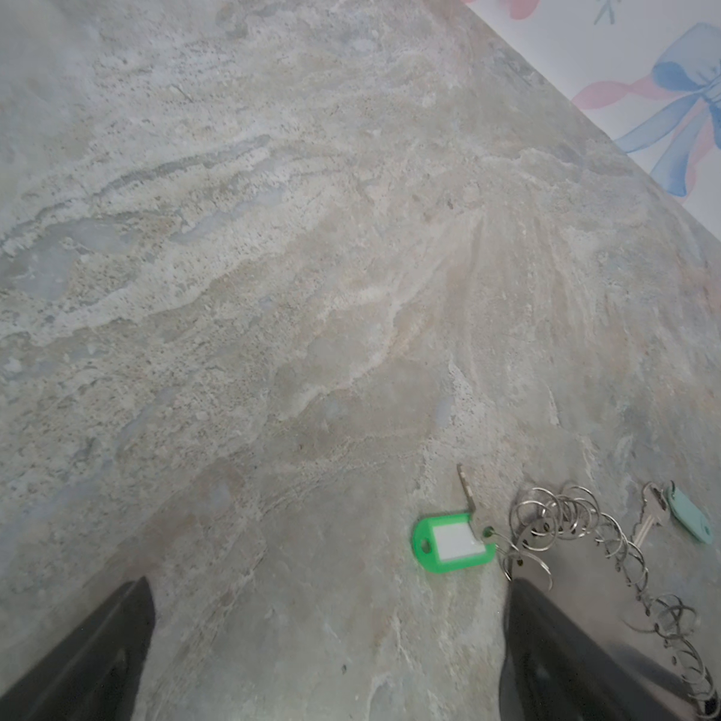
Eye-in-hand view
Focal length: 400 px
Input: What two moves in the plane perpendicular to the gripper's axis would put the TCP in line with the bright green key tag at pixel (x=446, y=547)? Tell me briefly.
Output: Shift 5.3 cm right and 6.3 cm down.
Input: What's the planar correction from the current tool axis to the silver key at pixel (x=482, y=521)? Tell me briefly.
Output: Move the gripper 7.5 cm right and 6.4 cm down.
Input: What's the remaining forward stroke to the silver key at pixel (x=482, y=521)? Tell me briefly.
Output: Approximately 8.1 cm.
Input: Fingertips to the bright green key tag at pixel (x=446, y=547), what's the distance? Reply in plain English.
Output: Around 10.6 cm to the bright green key tag at pixel (x=446, y=547).
